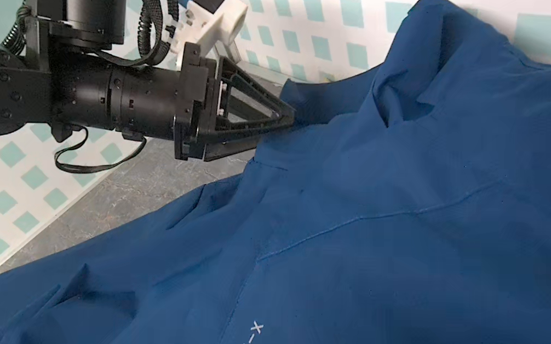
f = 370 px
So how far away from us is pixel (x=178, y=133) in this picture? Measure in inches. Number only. 12.0
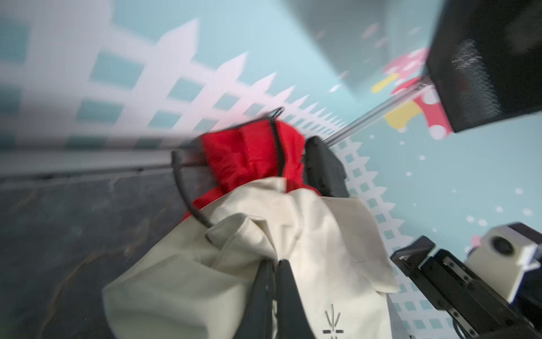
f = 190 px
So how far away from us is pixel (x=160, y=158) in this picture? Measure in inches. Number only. 10.5
